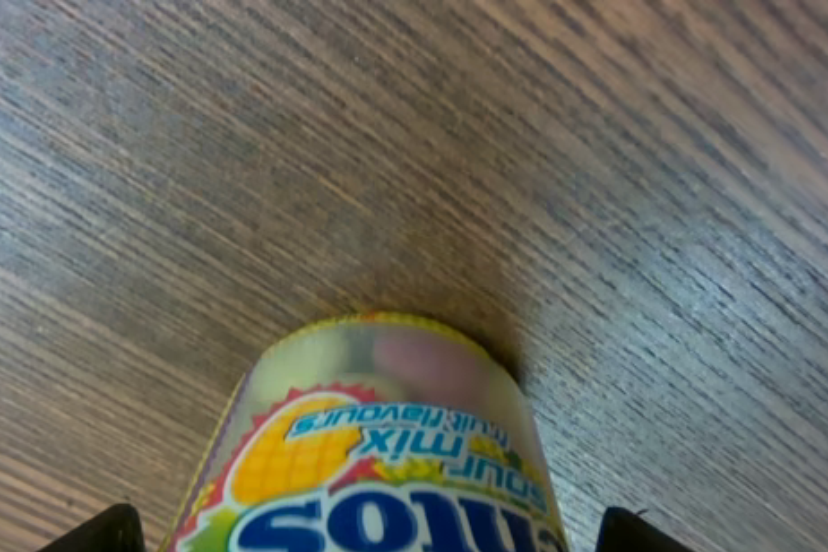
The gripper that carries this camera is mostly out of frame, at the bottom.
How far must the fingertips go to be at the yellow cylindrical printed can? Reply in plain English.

The yellow cylindrical printed can is located 34 millimeters from the end effector's fingertips.

